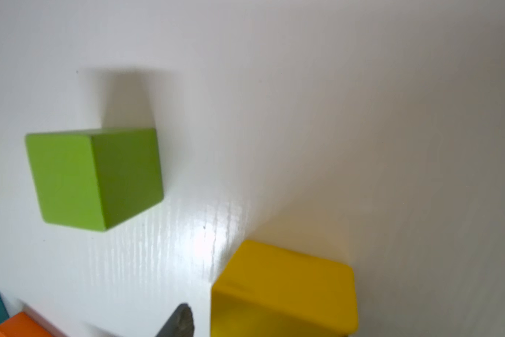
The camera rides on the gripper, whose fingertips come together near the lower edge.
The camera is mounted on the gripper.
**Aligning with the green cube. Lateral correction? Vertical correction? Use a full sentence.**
The gripper is lined up with the green cube once it moves 51 mm to the left and 52 mm up.

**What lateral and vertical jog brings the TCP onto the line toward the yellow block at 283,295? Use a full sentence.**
The in-plane displacement between the gripper axis and the yellow block at 283,295 amounts to 10 mm to the right and 25 mm up.

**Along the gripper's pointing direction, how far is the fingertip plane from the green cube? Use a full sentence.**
In the pointing direction, the distance still to close between the jaws and the green cube is 11 mm.

